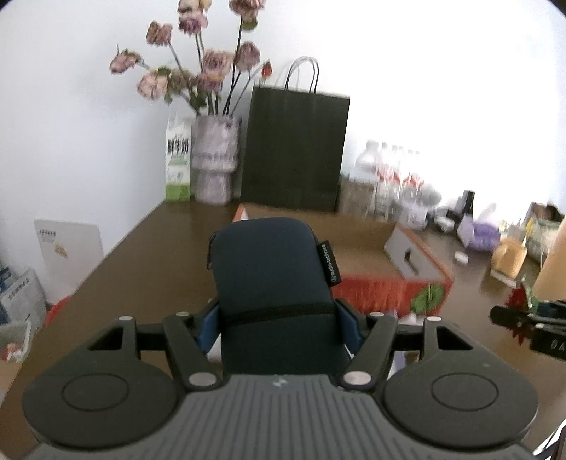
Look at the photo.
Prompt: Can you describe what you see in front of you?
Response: A dark rounded object sits close to me at the gripper, with a brown table behind it holding an open box, a black paper bag, a vase of pink flowers and various bottles.

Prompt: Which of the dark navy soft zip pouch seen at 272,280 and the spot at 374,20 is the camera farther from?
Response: the spot at 374,20

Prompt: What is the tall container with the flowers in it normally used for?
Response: It is a vase, normally used for holding and displaying flowers.

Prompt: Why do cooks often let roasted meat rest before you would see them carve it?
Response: Resting lets the juices settle back through the meat so less runs out when it is cut.

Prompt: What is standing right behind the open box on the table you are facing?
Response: A black paper bag with handles is standing right behind the open box.

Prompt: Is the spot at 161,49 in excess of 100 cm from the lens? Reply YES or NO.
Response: NO

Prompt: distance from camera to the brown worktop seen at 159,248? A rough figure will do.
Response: 47 cm

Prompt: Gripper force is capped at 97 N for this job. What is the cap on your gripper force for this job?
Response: My gripper force is capped at 97 N.

